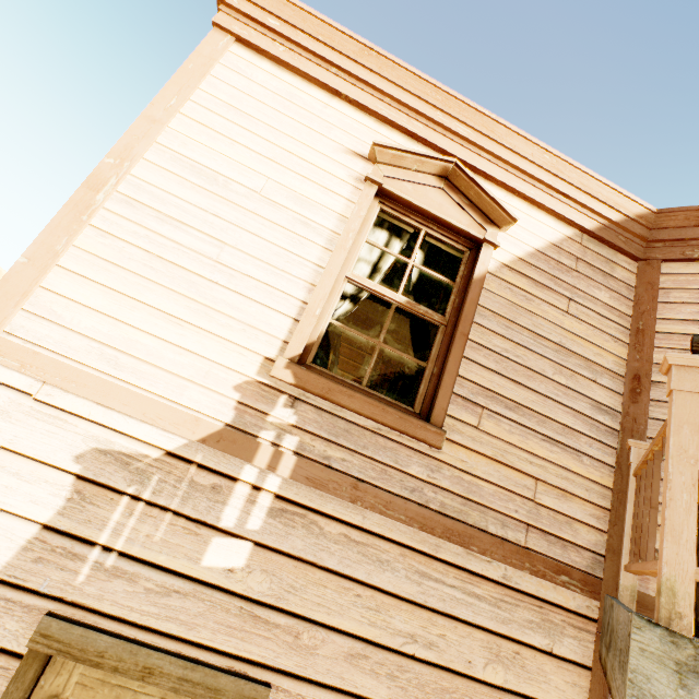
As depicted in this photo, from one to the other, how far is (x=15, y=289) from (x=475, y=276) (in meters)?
3.16

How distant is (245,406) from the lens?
2.24 meters

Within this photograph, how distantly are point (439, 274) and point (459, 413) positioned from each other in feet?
4.28

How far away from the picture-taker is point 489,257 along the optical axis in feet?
9.86

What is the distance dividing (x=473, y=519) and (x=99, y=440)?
2.41 m

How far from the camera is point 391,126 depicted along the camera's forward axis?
3.14 m

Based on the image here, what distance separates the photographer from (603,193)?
338 centimetres

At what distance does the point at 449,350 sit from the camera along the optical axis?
8.91 feet

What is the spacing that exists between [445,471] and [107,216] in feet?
9.44

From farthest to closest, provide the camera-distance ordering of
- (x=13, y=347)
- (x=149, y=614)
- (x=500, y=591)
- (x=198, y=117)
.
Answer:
(x=198, y=117) > (x=500, y=591) > (x=13, y=347) > (x=149, y=614)

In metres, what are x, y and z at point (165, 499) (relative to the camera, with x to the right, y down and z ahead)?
(-1.06, 0.86, 2.01)

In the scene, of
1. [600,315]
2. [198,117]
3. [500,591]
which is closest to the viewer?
[500,591]

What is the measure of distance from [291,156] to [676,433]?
9.79 feet

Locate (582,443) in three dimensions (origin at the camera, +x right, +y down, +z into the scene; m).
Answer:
(1.86, 0.75, 2.78)

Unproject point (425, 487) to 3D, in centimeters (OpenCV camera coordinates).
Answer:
(52, 94, 239)

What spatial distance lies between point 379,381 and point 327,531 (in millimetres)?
3742

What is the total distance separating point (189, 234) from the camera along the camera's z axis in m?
2.44

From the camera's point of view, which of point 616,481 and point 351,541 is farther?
point 616,481

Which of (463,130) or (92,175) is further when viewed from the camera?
(463,130)

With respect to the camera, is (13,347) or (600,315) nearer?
(13,347)

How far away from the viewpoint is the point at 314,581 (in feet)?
6.83

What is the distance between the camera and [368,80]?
307 cm

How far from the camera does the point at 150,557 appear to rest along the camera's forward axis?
192 centimetres
